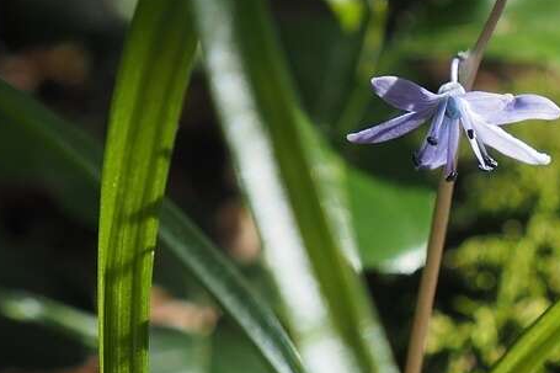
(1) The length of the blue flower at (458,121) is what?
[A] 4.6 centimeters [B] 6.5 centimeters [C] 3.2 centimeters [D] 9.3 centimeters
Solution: C
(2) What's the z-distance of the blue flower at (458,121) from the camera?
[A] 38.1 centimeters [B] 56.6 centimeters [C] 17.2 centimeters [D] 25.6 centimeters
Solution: D
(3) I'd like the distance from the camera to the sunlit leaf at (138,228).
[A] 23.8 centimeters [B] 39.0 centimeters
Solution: A
